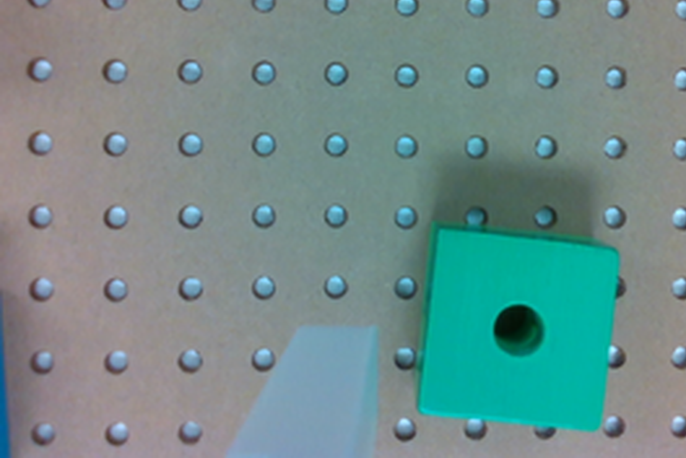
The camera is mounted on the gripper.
The real width of the green block at (x=518, y=303) is roughly 6.0 cm.
